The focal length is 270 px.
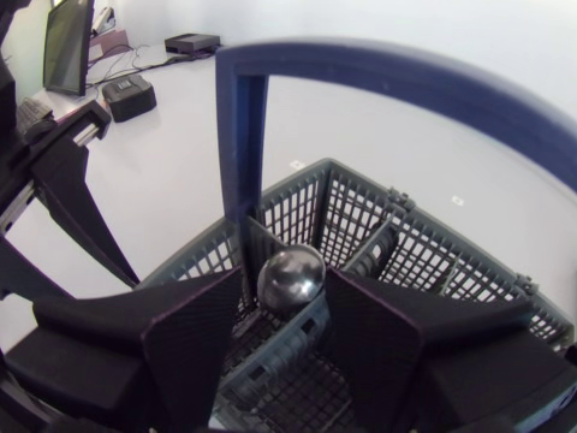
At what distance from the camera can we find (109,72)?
2.490 feet

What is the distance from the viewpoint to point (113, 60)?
2.972 feet

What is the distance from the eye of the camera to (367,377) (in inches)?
3.00

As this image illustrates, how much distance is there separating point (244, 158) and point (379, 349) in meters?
0.096

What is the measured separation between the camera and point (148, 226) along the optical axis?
289 millimetres

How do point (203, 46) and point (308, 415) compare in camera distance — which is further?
point (203, 46)

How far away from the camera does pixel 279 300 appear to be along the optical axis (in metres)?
0.142

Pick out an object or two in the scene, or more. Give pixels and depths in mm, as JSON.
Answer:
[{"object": "spoon", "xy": [289, 276], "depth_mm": 144}]

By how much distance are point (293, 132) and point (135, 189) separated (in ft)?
0.851

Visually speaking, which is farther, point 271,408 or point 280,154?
point 280,154

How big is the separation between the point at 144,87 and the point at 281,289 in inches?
21.10

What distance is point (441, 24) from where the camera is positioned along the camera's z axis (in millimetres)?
395

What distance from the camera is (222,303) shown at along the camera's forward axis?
9.9cm

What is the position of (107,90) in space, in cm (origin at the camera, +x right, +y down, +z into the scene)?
(-41.1, -27.9, 47.1)

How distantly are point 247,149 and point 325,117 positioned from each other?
39.0cm

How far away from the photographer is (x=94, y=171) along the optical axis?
35.6cm

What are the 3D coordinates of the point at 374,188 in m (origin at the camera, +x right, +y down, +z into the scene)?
(0.062, -0.020, 0.190)

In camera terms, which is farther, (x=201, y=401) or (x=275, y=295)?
(x=275, y=295)
